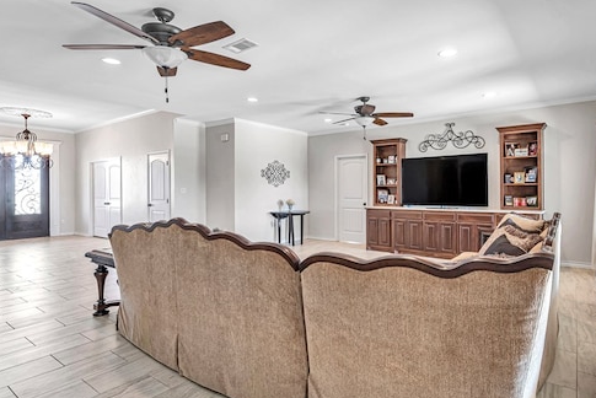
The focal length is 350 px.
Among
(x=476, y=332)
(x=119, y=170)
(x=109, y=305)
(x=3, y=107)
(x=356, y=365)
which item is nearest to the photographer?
(x=476, y=332)

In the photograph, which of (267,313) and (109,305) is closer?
(267,313)

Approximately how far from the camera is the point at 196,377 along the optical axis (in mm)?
2307

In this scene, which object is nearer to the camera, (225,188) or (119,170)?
(225,188)

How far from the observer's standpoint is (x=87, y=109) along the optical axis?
7.06m

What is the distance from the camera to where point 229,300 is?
1.97m

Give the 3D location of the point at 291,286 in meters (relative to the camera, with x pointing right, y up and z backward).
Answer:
(-0.02, -0.42, -1.69)

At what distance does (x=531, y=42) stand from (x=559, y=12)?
568mm

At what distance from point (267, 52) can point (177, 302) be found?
248cm

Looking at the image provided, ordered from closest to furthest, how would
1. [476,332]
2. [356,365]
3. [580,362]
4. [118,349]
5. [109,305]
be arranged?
1. [476,332]
2. [356,365]
3. [580,362]
4. [118,349]
5. [109,305]

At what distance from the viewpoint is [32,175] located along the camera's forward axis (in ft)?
30.0

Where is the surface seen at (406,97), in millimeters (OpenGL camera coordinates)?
(1638, 1528, -5043)

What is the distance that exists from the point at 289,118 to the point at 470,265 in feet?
19.5

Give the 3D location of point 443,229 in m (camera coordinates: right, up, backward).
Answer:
(2.51, -0.51, -5.81)

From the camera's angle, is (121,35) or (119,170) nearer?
(121,35)

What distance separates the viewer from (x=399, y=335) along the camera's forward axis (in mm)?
1384

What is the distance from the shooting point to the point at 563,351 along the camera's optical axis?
2.55 metres

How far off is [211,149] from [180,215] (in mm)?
1500

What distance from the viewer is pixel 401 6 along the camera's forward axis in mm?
2523

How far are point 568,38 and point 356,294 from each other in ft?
10.8

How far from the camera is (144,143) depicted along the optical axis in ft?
25.2

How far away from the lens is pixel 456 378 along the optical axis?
131cm

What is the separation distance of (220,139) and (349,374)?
20.6 ft
